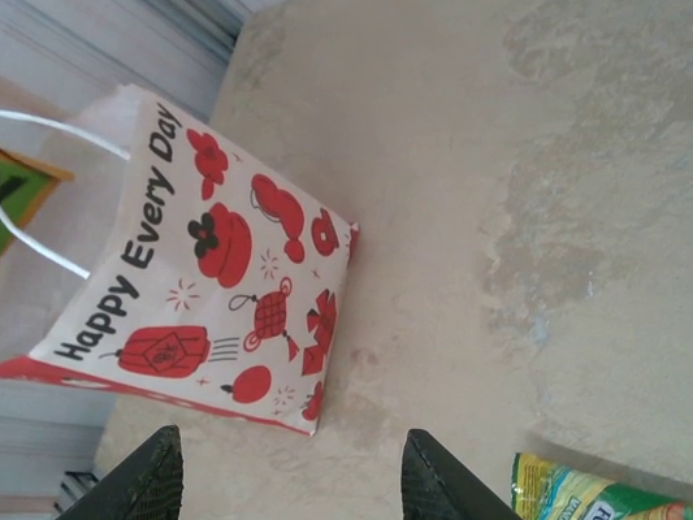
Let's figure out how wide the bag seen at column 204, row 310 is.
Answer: That'd be about 25.0 centimeters.
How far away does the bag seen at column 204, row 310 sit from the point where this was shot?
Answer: The depth is 34.0 centimeters.
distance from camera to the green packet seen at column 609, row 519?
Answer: It's about 27.9 centimeters away.
